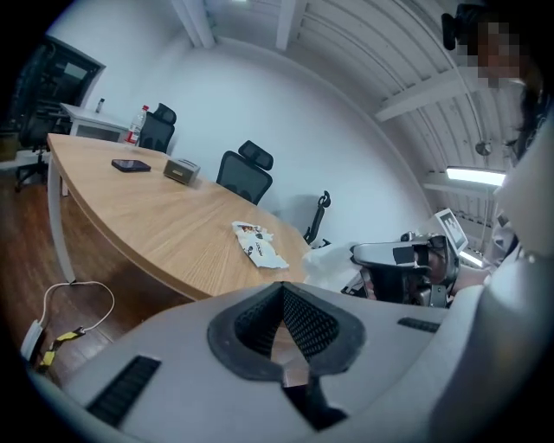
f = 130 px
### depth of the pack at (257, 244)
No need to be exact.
31 centimeters

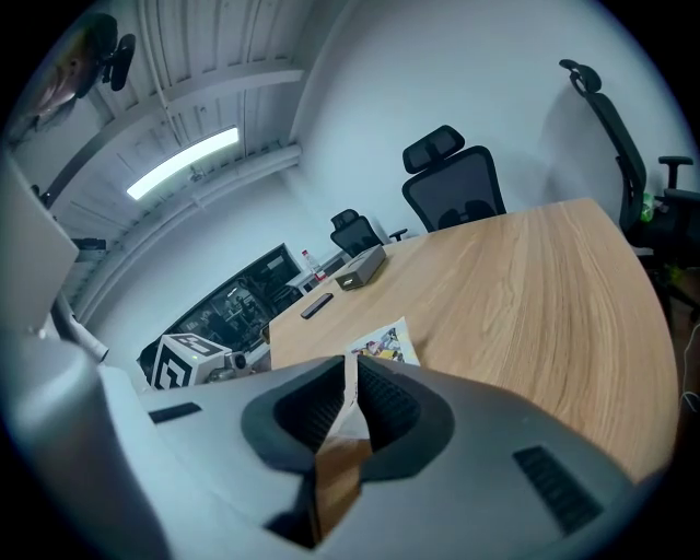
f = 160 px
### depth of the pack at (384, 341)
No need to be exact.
23 centimeters

